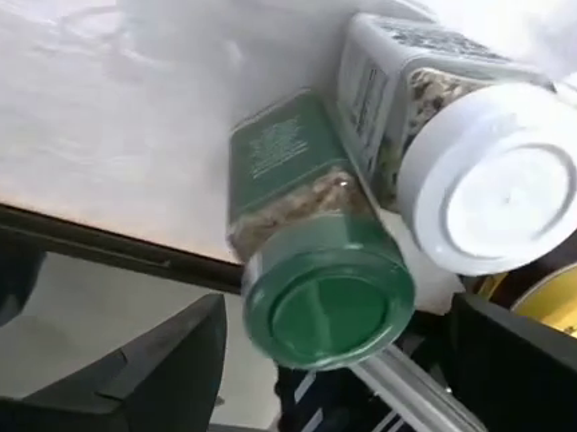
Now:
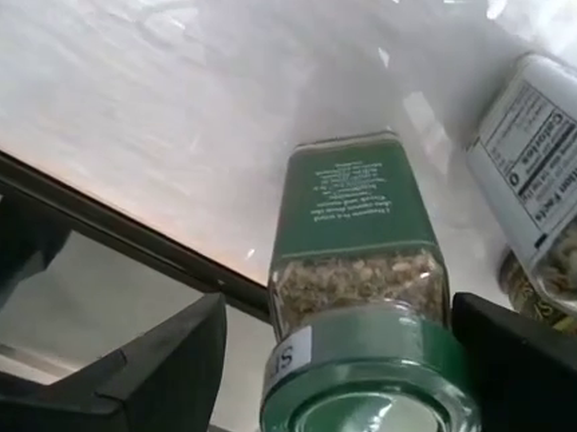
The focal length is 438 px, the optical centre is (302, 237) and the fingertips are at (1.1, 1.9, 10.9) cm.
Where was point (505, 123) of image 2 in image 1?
[344, 76]
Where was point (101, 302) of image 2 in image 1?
[88, 327]
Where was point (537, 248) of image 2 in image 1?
[369, 170]
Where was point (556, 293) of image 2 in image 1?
[386, 203]
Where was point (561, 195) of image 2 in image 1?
[374, 124]
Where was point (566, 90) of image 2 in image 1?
[371, 38]
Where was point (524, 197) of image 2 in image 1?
[360, 131]
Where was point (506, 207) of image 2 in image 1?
[353, 143]
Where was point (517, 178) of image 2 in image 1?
[355, 118]
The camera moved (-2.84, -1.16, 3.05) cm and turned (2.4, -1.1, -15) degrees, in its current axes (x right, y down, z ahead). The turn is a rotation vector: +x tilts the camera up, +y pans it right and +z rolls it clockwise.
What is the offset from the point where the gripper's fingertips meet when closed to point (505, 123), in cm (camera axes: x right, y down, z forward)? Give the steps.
Same point in image 1: (344, 76)
Lens distortion: small
Without the rotation = (344, 76) rotated by (-2.4, 1.1, 15) degrees = (389, 113)
Parallax in x = 389 - 505 = -116 px
Pixels from centre = 389 - 302 = 87 px
Depth = (focal length * move right - pixels from centre * move ahead) / parallax = (438 * (-2.84) - 87 * 3.05) / (-116) = (-1243.92 - 265.35) / (-116) = -1509.27 / (-116) = 13.0 cm
Right of the camera = (x - centre x) * depth / focal length = (505 - 302) * 13.0 / 438 = 6.0 cm
Down from the camera = (y - centre y) * depth / focal length = (123 - 237) * 13.0 / 438 = -3.4 cm
Offset = (right, down, depth) - fingertips = (6.0, -3.4, 13.0) - (1.1, 1.9, 10.9) = (4.9, -5.3, 2.1) cm
Between the fingers? no
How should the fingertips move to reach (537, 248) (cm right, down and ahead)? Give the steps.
Same point in image 1: (369, 170)
Lens distortion: small
Without the rotation = (369, 170) rotated by (-2.4, 1.1, 15) degrees = (390, 209)
Parallax in x = 390 - 537 = -147 px
Pixels from centre = 390 - 302 = 88 px
Depth = (focal length * move right - pixels from centre * move ahead) / parallax = (438 * (-2.84) - 88 * 3.05) / (-147) = (-1243.92 - 268.4) / (-147) = -1512.32 / (-147) = 10.3 cm
Right of the camera = (x - centre x) * depth / focal length = (537 - 302) * 10.3 / 438 = 5.5 cm
Down from the camera = (y - centre y) * depth / focal length = (248 - 237) * 10.3 / 438 = 0.3 cm
Offset = (right, down, depth) - fingertips = (5.5, 0.3, 10.3) - (1.1, 1.9, 10.9) = (4.4, -1.6, -0.6) cm
Between the fingers? maybe
